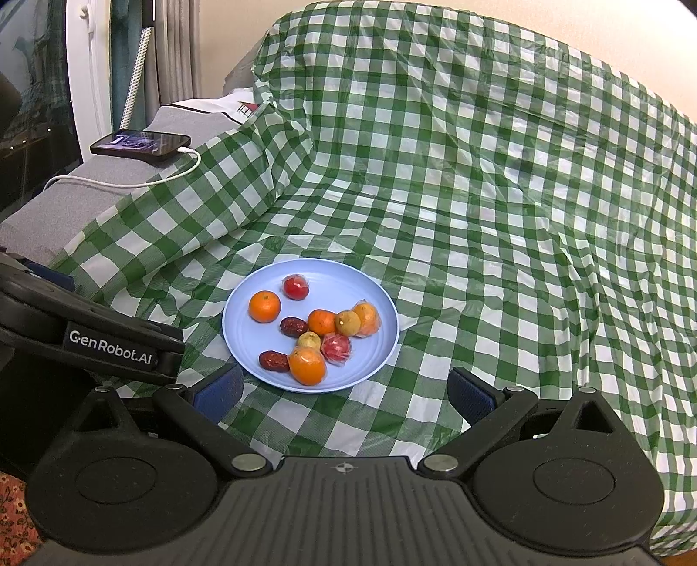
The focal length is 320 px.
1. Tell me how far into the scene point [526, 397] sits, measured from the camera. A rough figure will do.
8cm
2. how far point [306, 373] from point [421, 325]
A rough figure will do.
17cm
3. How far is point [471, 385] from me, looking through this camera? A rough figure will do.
11cm
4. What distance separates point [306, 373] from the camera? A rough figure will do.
31cm
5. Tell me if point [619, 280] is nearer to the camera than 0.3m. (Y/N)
N
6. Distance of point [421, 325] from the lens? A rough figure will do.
40cm
